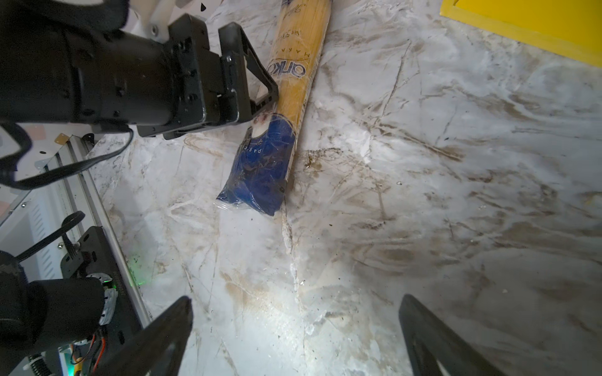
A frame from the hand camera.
The packet @ (260, 166) and point (491, 247) are 203mm apart.
Between point (247, 223) and point (109, 64), the distance is 163mm.
Of the two, point (179, 231) and the packet @ (260, 166), the farther is point (179, 231).
The camera sees point (275, 288) at a depth of 205mm.
The real-world distance between point (275, 288) and point (179, 231) is approximately 140mm.
